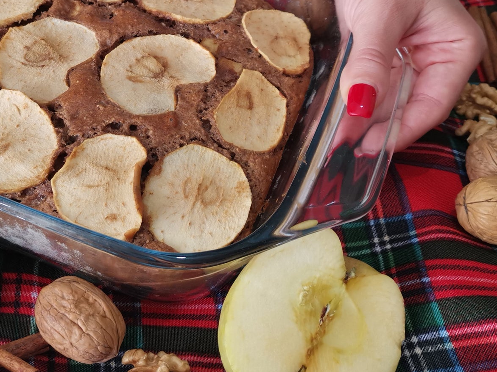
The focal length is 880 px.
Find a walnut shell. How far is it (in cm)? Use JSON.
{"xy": [79, 320], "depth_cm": 39.3}
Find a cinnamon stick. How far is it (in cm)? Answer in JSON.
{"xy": [11, 347], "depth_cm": 40.6}
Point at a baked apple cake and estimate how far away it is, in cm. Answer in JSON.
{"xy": [61, 78], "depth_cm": 45.4}
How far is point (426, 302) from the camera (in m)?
0.429
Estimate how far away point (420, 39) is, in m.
0.469
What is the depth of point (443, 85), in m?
0.462
